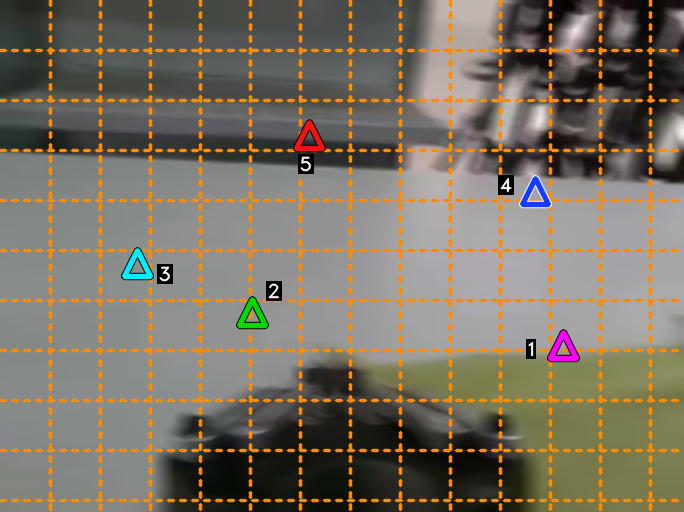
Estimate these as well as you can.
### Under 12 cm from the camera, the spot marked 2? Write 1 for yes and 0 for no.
0

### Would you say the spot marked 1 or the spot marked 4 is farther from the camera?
The spot marked 4.

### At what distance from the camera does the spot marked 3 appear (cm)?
About 29.9 cm.

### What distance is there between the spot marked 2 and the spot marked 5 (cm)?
About 71.8 cm.

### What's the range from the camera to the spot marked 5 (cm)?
About 93.3 cm.

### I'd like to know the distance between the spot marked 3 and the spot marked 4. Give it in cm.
About 42.0 cm.

